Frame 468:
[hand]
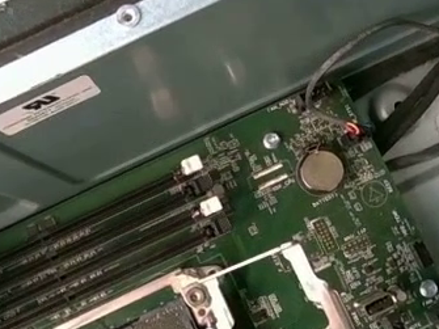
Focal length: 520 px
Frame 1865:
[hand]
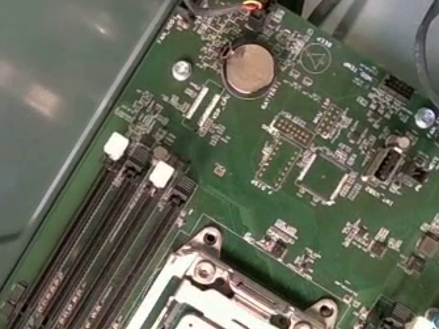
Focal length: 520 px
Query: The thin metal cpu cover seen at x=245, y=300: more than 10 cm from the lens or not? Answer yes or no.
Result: Yes.
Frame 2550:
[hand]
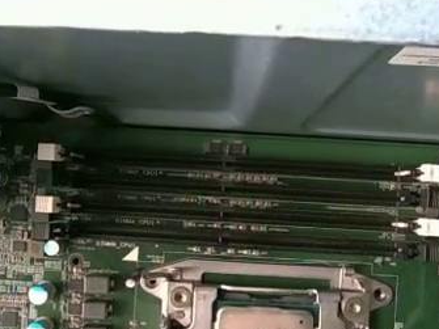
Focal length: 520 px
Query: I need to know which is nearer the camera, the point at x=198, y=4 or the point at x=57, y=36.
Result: The point at x=198, y=4.
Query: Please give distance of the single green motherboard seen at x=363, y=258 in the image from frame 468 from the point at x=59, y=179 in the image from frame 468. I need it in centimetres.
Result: 14.3 cm.
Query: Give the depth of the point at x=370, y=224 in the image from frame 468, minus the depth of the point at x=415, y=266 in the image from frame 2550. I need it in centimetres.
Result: 3.3 cm.
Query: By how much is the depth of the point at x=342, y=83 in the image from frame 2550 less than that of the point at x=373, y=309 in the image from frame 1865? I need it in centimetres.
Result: 7.6 cm.
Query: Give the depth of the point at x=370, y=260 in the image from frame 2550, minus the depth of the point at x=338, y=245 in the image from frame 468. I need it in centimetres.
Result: -3.2 cm.
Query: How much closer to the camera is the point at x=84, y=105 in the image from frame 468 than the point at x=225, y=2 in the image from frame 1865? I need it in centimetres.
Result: 6.2 cm.
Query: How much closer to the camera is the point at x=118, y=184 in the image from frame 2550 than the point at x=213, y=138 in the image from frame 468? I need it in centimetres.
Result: 4.0 cm.
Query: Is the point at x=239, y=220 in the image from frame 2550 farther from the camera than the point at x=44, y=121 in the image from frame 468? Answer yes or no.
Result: Yes.
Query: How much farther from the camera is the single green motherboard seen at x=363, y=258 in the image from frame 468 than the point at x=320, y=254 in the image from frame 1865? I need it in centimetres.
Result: 3.2 cm.
